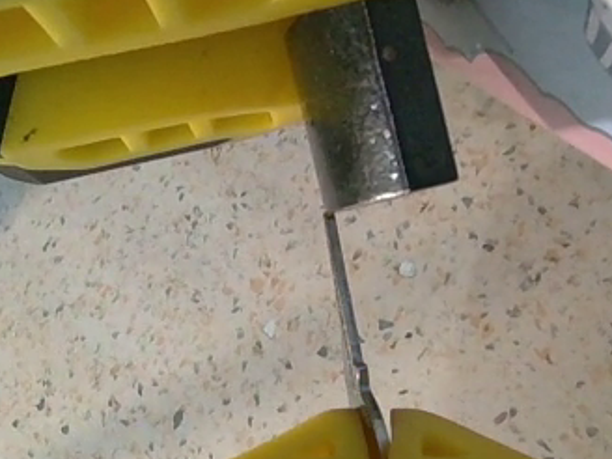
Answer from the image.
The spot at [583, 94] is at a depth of 9 cm.
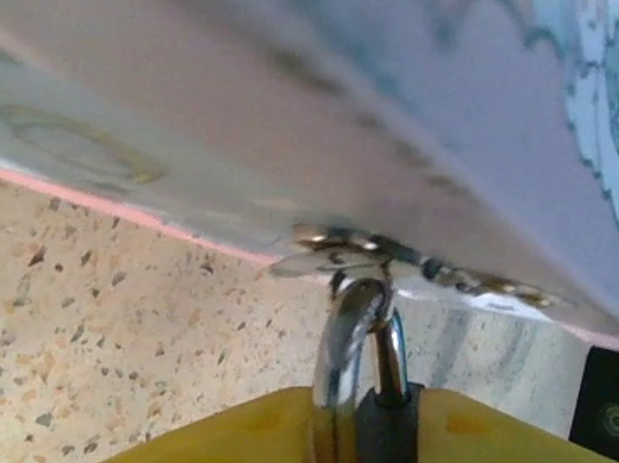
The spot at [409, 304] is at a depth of 22 cm.
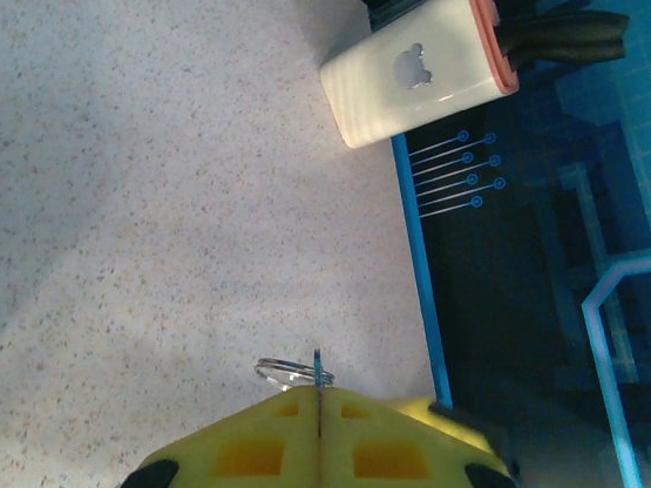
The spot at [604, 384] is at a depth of 60 cm.
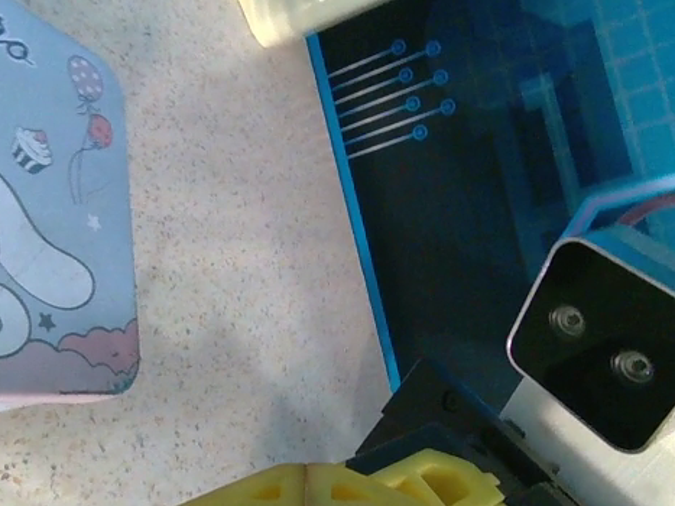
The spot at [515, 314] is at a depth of 66 cm.
